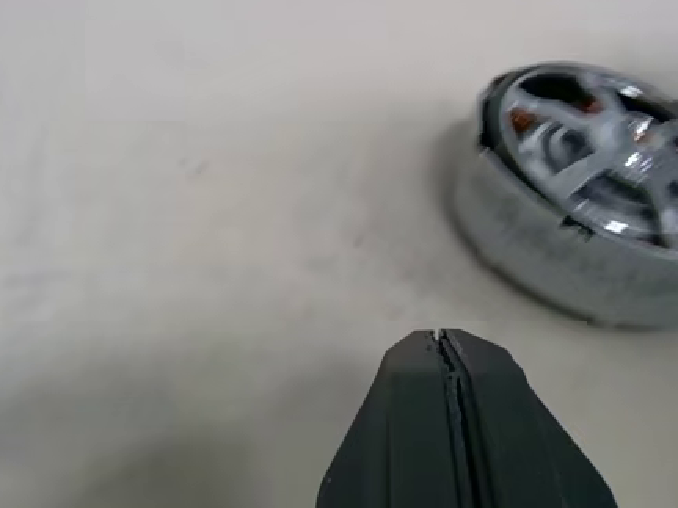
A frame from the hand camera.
[INFO] pixel x=22, y=256 depth: 160 millimeters
[INFO] estimated depth of pixel x=644, y=347: 159 millimeters
[INFO] the spoked rotor at x=609, y=162 z-depth: 171 millimeters
[INFO] pixel x=0, y=203 z distance from camera: 173 millimeters
